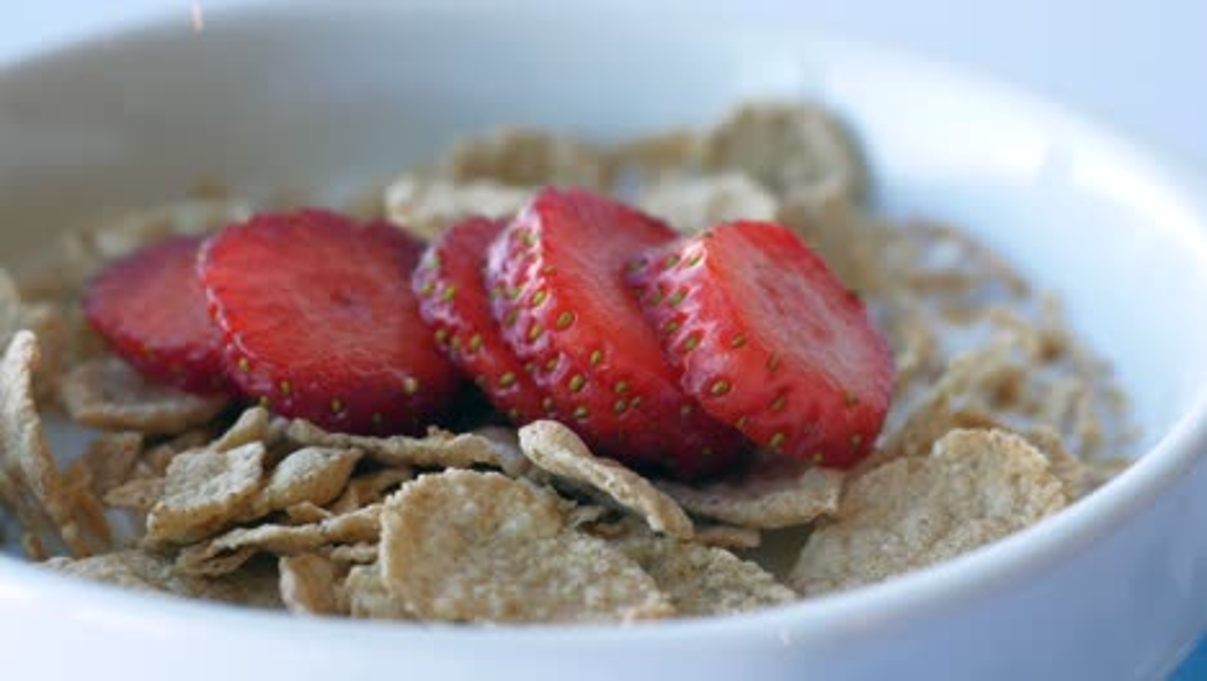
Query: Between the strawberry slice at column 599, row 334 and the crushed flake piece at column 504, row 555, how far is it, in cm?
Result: Estimated: 2.8 cm.
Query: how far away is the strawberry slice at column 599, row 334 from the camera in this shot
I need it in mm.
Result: I'd say 243 mm.
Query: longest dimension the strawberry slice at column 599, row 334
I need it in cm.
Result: About 3.0 cm.
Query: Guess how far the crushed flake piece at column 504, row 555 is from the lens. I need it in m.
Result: That's 0.225 m.
